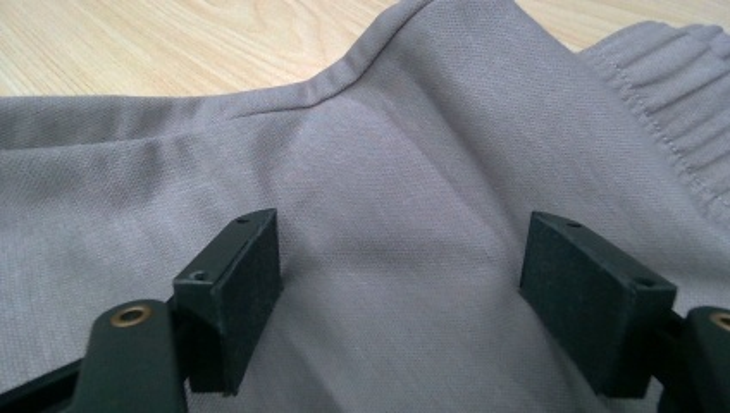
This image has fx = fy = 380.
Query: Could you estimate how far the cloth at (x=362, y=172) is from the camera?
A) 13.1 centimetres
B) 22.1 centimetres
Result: A
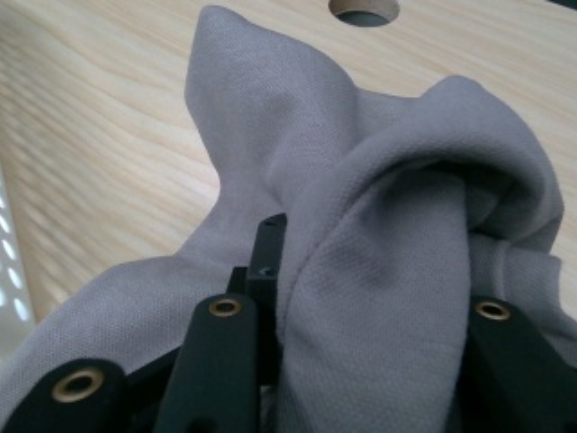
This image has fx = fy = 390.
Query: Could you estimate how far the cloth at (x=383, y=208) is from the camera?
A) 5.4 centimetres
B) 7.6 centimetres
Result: B
